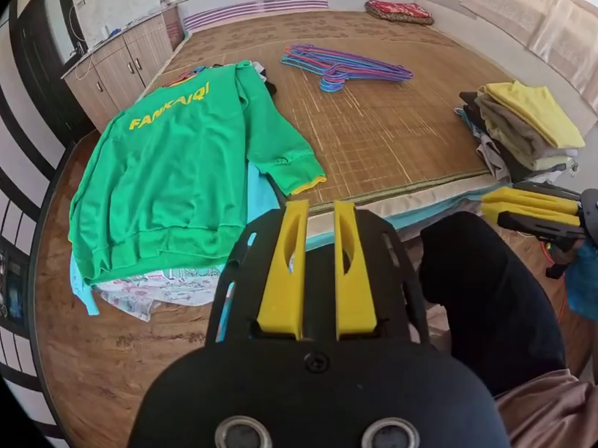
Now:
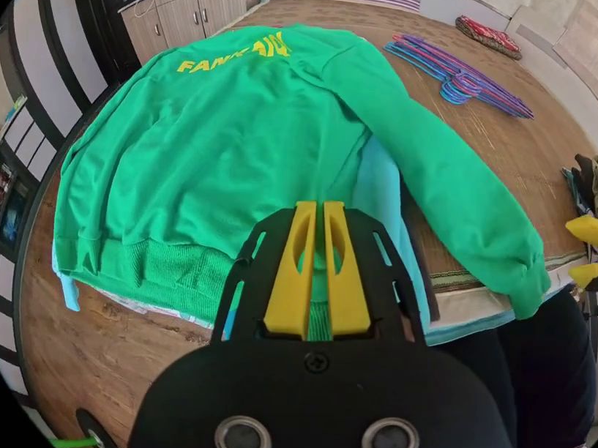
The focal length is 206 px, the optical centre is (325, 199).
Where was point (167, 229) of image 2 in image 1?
[148, 222]
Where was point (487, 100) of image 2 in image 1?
[363, 78]
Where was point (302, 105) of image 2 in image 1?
[209, 134]
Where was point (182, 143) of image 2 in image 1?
[146, 176]
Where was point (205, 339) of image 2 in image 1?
[202, 340]
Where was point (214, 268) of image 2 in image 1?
[176, 235]
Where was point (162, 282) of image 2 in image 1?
[150, 254]
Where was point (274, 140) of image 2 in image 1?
[196, 159]
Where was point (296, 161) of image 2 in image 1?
[208, 168]
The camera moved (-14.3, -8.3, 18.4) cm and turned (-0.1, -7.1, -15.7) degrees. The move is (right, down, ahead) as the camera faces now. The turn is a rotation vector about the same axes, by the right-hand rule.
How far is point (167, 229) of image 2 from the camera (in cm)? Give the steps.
In image 1: (148, 222)
Lens distortion: too large to triangulate
Depth ~ 19.6 cm
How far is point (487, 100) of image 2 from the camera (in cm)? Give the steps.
In image 1: (363, 78)
Lens distortion: too large to triangulate
Depth ~ 48.8 cm
